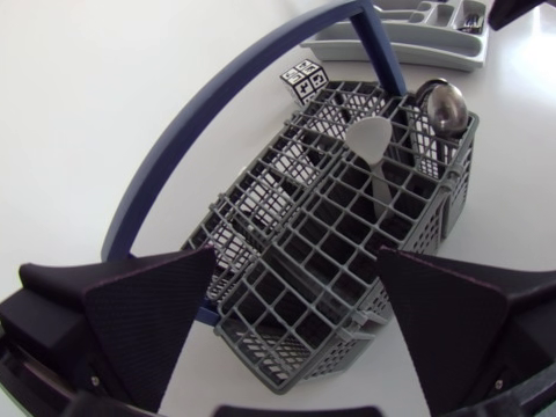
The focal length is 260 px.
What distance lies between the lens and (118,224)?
0.097 m

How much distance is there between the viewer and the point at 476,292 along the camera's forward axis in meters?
0.044

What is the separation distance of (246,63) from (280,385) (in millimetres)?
160

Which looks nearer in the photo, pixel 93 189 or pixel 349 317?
pixel 349 317

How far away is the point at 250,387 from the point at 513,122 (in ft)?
1.460

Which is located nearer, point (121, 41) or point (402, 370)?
point (402, 370)

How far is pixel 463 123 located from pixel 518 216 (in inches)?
5.73

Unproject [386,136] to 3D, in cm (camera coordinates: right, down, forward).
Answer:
(6.3, -4.2, 13.9)

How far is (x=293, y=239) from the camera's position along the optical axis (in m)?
0.163

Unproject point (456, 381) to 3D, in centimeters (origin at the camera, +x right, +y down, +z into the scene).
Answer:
(4.5, 4.7, 4.6)

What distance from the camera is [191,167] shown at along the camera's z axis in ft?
1.734

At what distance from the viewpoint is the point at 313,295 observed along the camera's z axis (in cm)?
14.3

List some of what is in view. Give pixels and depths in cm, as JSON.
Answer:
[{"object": "white spoon", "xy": [370, 138], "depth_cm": 14.0}, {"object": "black-and-white marker cube", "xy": [308, 79], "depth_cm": 37.5}, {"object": "metal spoon", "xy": [447, 104], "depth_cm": 12.6}]

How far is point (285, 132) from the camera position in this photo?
221 mm

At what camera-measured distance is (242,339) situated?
144mm

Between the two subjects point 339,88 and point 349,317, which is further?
point 339,88

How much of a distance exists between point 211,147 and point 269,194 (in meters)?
0.371

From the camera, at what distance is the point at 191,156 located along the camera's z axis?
553 millimetres
